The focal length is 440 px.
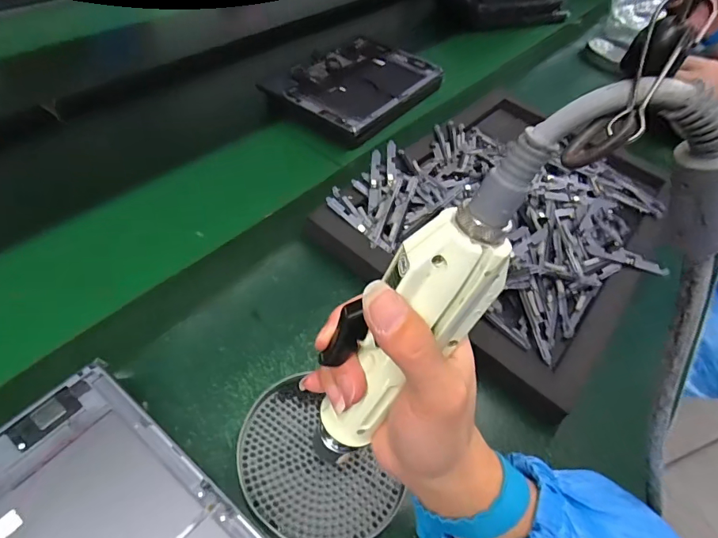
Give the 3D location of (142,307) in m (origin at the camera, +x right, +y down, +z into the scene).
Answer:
(-0.180, 0.032, 0.353)

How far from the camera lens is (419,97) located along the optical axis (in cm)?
65.3

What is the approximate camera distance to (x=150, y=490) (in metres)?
0.254

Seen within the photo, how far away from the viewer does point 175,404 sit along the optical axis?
0.313 m

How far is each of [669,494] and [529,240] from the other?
103.4 centimetres

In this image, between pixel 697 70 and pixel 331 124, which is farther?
pixel 697 70

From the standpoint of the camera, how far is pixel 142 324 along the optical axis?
1.128ft

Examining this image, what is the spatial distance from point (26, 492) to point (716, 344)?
81.2 cm

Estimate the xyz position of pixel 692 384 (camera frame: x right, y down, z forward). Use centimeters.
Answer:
(50.5, 17.6, 73.1)

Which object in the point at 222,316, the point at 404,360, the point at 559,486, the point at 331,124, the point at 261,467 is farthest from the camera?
the point at 331,124

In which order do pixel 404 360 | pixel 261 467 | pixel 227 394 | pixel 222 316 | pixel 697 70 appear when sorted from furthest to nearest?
pixel 697 70, pixel 222 316, pixel 227 394, pixel 261 467, pixel 404 360

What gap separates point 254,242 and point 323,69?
346 millimetres

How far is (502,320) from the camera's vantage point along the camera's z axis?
0.404 meters

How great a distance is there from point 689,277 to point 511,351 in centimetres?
23.0

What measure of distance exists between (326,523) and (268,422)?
0.075 meters

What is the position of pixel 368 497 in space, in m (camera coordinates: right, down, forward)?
(0.006, 0.151, 0.296)

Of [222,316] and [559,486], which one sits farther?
[222,316]

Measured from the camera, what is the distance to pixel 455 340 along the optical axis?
0.207 metres

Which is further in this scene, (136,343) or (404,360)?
(136,343)

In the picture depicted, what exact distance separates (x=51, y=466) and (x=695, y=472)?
53.28 inches

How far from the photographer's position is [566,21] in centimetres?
95.0

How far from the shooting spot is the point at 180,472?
26.1cm

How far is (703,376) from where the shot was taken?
71.1cm
